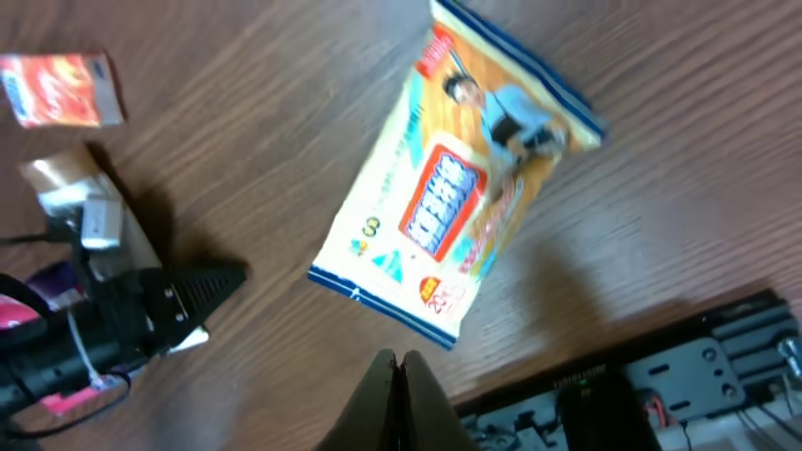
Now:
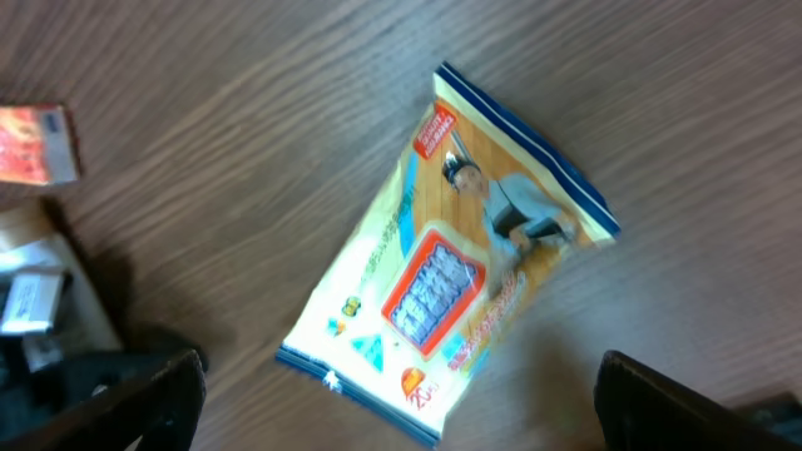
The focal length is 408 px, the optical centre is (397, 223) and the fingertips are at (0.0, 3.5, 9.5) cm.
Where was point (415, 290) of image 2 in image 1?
[426, 201]
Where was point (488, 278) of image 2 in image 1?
[489, 182]
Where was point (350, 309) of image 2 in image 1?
[370, 229]
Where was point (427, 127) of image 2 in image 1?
[428, 48]
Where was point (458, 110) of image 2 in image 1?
[453, 31]
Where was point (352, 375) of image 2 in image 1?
[375, 290]
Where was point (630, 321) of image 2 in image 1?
[622, 227]
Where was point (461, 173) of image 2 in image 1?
[460, 87]
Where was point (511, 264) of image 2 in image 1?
[510, 172]
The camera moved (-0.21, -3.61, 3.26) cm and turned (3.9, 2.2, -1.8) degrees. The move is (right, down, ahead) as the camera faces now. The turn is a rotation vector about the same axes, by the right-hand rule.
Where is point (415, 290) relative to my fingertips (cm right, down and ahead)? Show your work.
Same point in image 1: (426, 201)
Lens distortion: small
Without the rotation = (426, 201) rotated by (-3.9, -2.2, 1.8) degrees = (410, 229)
Parallax in y = 229 − 290 = -61 px
Pixels from centre = 229 − 223 = 6 px
Depth = (focal length × move down − pixels from centre × move ahead) ÷ parallax = (408 × (-3.61) − 6 × 3.26) ÷ (-61) = (-1472.88 − 19.56) ÷ (-61) = -1492.44 ÷ (-61) = 24.5 cm
Right of the camera = (x − centre x) × depth ÷ focal length = (415 − 397) × 24.5 ÷ 408 = 1.1 cm
Down from the camera = (y − centre y) × depth ÷ focal length = (290 − 223) × 24.5 ÷ 408 = 4.0 cm
From the fingertips = (right, down, depth) − fingertips = (1.1, 4.0, 24.5) − (0.0, 3.5, 9.5) = (1.1, 0.5, 15.0) cm
Between the fingers? no
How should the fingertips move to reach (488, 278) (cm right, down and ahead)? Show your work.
Same point in image 1: (489, 182)
Lens distortion: small
Without the rotation = (489, 182) rotated by (-3.9, -2.2, 1.8) degrees = (473, 213)
Parallax in y = 213 − 278 = -65 px
Pixels from centre = 213 − 223 = -10 px
Depth = (focal length × move down − pixels from centre × move ahead) ÷ parallax = (408 × (-3.61) − (-10) × 3.26) ÷ (-65) = (-1472.88 − (-32.6)) ÷ (-65) = -1440.28 ÷ (-65) = 22.2 cm
Right of the camera = (x − centre x) × depth ÷ focal length = (488 − 397) × 22.2 ÷ 408 = 5.0 cm
Down from the camera = (y − centre y) × depth ÷ focal length = (278 − 223) × 22.2 ÷ 408 = 3.0 cm
From the fingertips = (right, down, depth) − fingertips = (5.0, 3.0, 22.2) − (0.0, 3.5, 9.5) = (5.0, -0.5, 12.7) cm
Between the fingers? no
